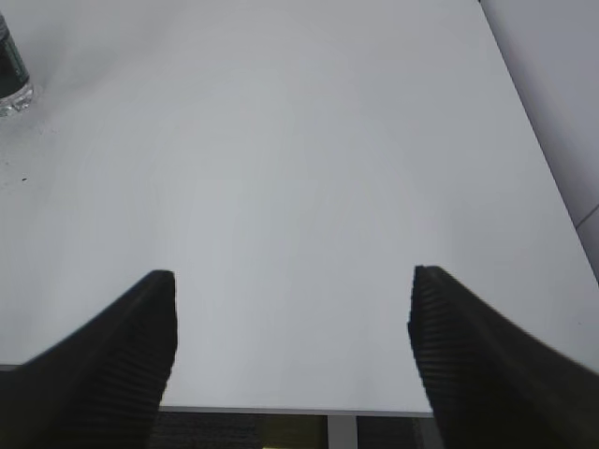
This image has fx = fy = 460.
| jaw tip to the bottle distance (cm) | 44.8 |
